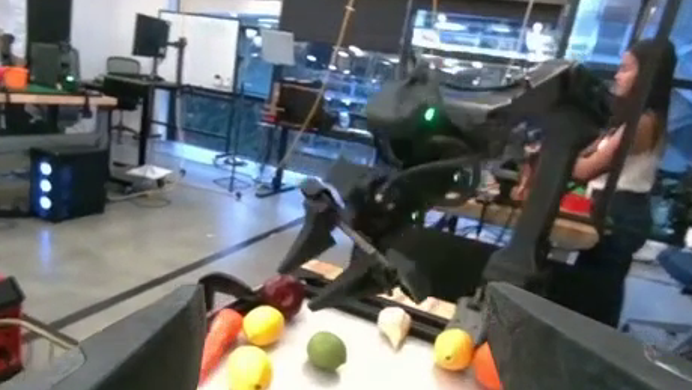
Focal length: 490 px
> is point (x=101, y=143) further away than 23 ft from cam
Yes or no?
no
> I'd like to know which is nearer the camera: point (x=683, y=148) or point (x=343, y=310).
point (x=343, y=310)
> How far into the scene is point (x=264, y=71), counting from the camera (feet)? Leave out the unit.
15.7
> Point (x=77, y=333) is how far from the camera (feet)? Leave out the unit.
6.2
